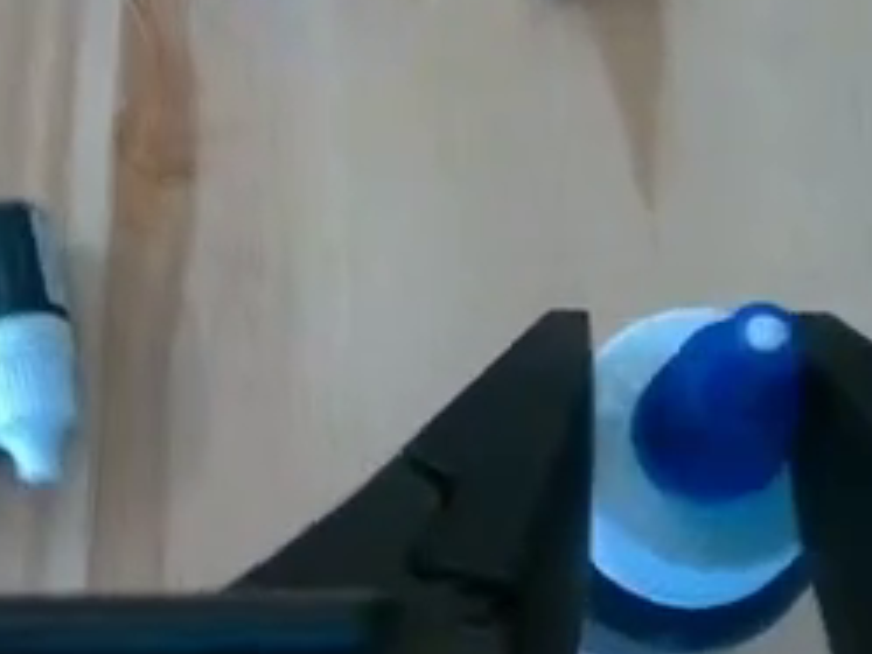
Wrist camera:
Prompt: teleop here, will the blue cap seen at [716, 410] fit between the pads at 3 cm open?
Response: Yes.

